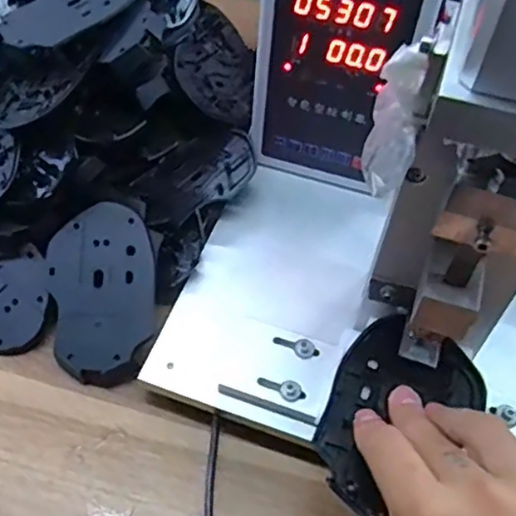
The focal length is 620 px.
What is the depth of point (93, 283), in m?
0.40
